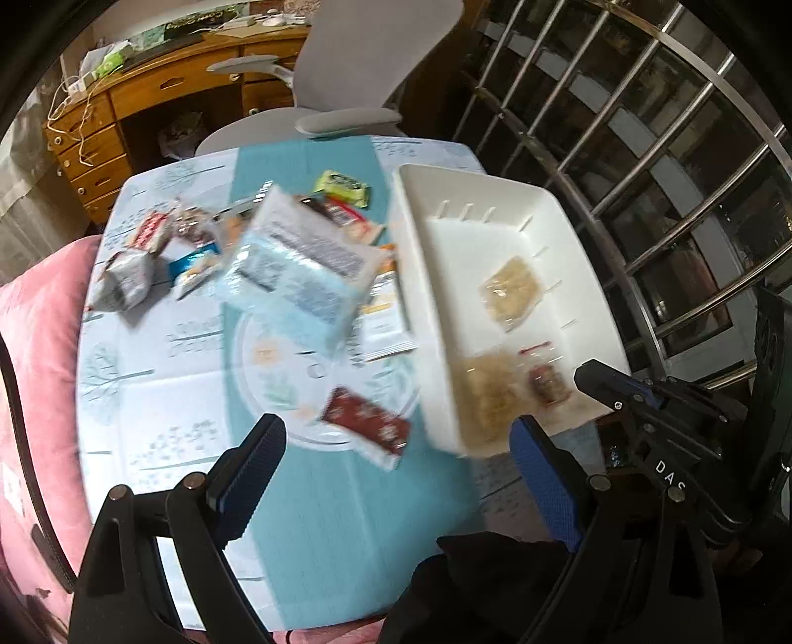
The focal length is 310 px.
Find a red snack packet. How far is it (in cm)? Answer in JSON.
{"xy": [367, 426], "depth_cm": 28.6}
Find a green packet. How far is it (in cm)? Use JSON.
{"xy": [344, 187], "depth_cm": 37.1}
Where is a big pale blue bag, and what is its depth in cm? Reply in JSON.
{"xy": [297, 273], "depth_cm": 27.9}
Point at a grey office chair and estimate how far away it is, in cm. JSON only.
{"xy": [347, 119], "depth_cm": 43.7}
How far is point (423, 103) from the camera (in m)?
0.724
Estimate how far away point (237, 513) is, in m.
0.070
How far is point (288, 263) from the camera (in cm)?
27.5
